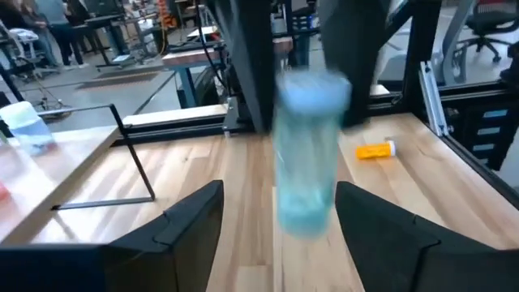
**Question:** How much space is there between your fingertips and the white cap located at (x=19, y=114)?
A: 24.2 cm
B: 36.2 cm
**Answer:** B

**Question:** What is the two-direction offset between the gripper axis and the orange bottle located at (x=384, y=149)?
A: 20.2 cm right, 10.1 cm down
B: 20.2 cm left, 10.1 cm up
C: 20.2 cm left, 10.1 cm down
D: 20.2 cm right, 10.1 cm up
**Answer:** A

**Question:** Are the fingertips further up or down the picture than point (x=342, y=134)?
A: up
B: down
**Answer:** B

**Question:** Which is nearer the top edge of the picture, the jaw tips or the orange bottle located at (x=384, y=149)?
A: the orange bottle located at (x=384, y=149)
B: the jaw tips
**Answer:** A

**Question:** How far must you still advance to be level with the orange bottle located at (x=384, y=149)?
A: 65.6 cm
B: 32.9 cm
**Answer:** B

